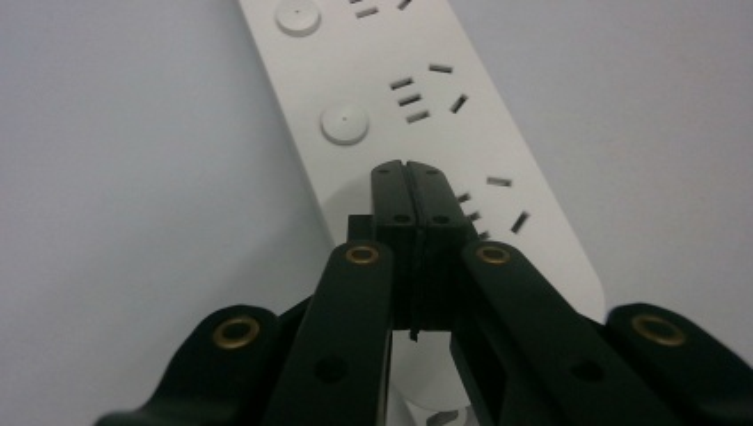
Q1. Tell me the distance from the viewpoint to the round button.
A1. 11.7 centimetres

Q2. How far away does the power strip sit from the point where this was shot?
A2. 12.2 centimetres

Q3. i wonder if the round button is wider than 3 centimetres
Answer yes or no.
A3. No

